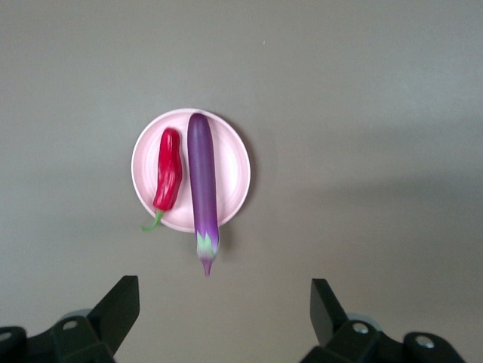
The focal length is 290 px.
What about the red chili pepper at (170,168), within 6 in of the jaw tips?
No
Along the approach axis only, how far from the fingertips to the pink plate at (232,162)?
31.9 cm
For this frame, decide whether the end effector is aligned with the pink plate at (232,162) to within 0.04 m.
No
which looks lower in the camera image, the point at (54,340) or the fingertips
The point at (54,340)
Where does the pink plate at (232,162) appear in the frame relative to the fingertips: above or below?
Above
